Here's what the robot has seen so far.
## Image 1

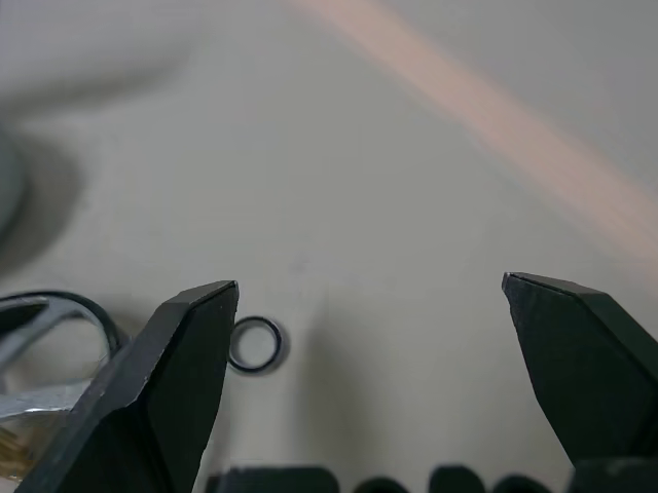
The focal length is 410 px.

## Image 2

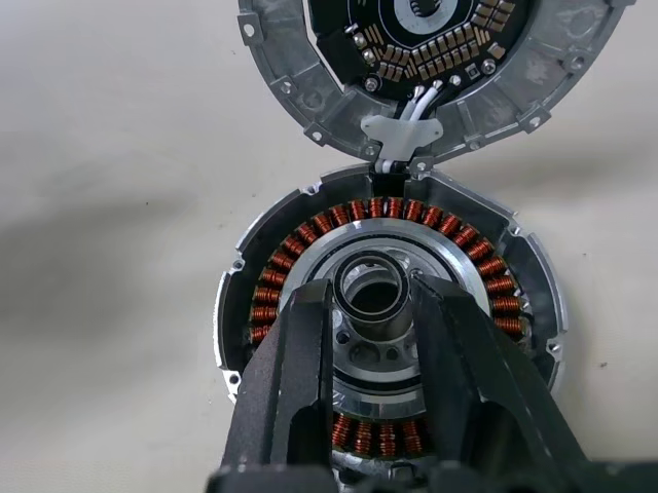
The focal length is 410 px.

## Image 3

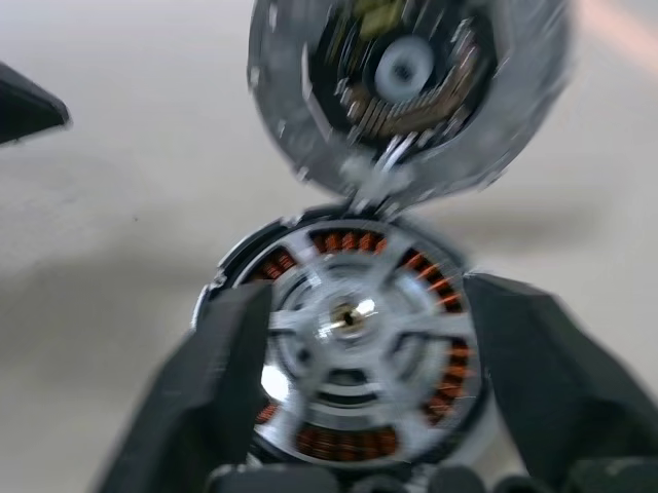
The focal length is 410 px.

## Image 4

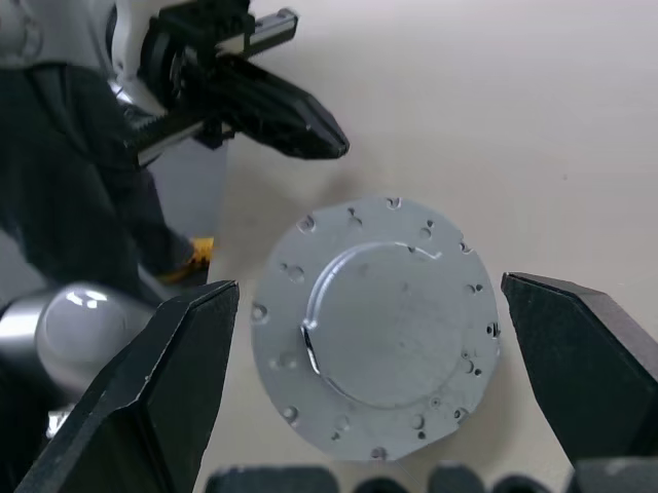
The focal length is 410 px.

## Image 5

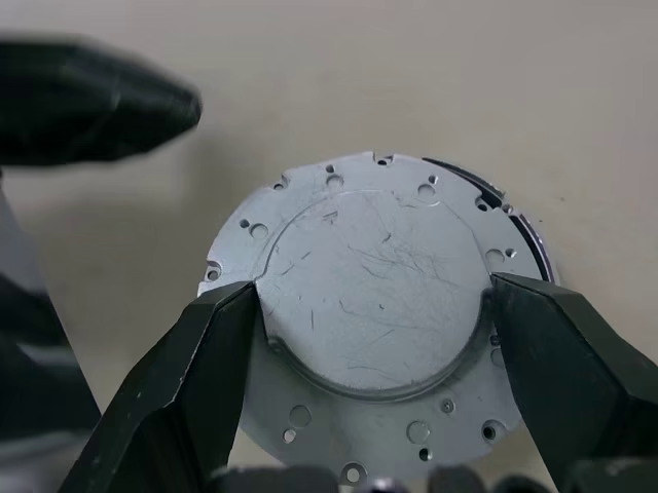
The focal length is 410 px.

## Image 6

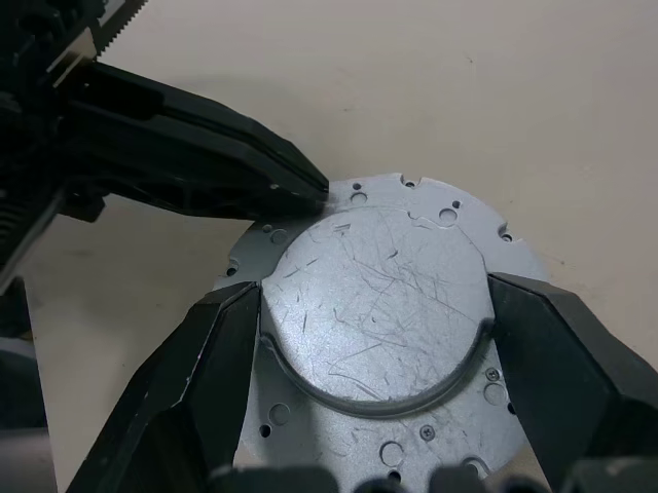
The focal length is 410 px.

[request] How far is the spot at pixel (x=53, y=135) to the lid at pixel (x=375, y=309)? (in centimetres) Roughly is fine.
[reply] Approximately 9 cm
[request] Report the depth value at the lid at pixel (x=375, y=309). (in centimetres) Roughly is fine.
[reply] Approximately 10 cm
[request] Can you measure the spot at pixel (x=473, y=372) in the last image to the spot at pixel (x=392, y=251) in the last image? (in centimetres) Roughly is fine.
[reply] Approximately 3 cm
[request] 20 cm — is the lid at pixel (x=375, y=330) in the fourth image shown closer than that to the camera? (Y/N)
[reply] Y
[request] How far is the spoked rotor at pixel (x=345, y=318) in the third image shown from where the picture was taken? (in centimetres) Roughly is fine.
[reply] Approximately 13 cm
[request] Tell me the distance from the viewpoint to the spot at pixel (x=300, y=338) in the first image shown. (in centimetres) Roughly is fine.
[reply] Approximately 14 cm
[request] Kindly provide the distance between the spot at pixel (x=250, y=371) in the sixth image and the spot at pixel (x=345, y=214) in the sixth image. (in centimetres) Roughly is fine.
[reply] Approximately 5 cm
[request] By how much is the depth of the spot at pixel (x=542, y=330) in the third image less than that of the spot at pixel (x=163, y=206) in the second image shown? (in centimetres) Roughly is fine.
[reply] 11 cm
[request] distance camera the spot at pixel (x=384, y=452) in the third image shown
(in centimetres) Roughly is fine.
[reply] Approximately 11 cm
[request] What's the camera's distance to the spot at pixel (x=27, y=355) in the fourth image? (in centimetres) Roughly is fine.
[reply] Approximately 30 cm
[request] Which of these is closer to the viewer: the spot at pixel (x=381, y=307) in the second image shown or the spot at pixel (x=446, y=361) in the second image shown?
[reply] The spot at pixel (x=446, y=361) in the second image shown
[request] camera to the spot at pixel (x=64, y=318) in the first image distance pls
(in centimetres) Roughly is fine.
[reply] Approximately 13 cm
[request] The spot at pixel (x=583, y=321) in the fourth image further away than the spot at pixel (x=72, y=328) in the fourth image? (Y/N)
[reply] N
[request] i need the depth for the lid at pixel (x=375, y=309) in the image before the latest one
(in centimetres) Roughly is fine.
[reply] Approximately 9 cm
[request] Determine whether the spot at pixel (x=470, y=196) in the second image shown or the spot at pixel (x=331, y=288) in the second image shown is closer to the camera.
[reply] The spot at pixel (x=331, y=288) in the second image shown
